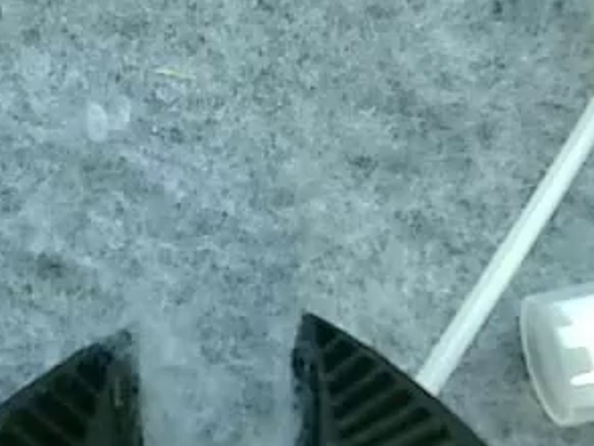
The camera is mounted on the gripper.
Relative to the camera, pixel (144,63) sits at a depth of 133 mm.
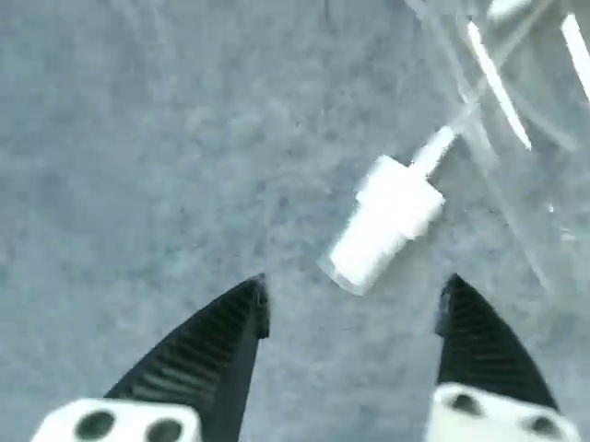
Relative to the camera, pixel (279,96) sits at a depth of 136 mm.
